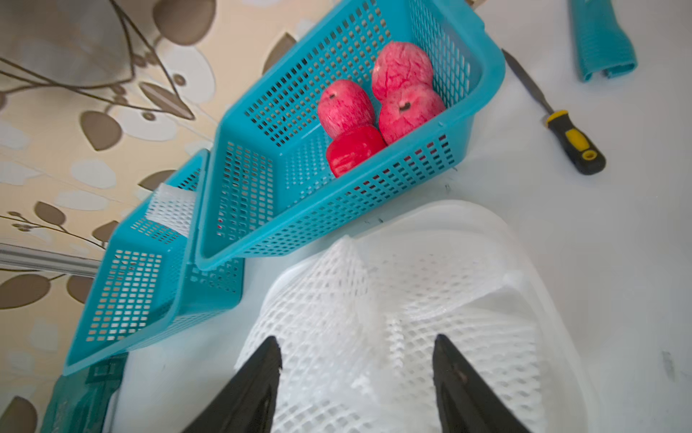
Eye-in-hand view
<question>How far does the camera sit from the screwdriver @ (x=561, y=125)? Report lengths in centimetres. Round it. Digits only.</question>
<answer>21</answer>
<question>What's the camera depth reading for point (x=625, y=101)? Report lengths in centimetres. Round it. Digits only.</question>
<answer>20</answer>
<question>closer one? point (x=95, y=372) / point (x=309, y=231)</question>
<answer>point (x=309, y=231)</answer>
